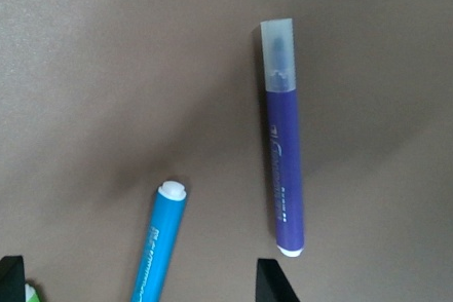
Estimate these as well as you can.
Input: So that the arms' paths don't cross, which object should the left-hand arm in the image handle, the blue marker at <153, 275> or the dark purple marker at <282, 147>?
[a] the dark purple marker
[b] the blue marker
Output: [b]
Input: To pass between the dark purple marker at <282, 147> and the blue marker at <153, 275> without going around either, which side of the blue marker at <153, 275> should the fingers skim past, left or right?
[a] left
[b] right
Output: [b]
